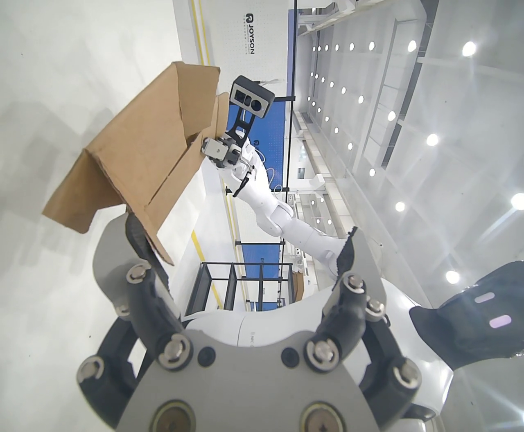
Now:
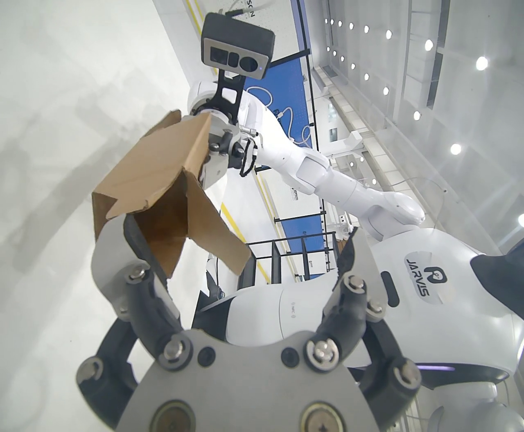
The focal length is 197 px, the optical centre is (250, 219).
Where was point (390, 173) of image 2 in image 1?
[344, 217]
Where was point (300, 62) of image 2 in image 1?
[285, 105]
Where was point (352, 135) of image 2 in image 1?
[317, 177]
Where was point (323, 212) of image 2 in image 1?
[283, 242]
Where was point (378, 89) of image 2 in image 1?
[344, 143]
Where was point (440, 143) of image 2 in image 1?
[388, 199]
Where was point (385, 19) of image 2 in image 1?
[360, 85]
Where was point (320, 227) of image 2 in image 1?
[278, 256]
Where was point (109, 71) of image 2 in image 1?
[123, 78]
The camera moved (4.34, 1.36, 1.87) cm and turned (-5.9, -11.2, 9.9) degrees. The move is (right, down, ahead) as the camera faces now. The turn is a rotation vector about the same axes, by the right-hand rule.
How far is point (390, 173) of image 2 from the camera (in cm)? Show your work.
Match in image 1: (344, 217)
Lens distortion: small
Without the rotation = (344, 217) rotated by (5.9, 11.2, -9.9) degrees = (394, 173)
Shift in x = 394 - 390 = 4 px, too small to triangulate
Estimated depth: about 477.8 cm
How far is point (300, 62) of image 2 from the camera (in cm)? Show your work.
Match in image 1: (285, 105)
Lens distortion: too large to triangulate
Estimated depth: about 231.0 cm
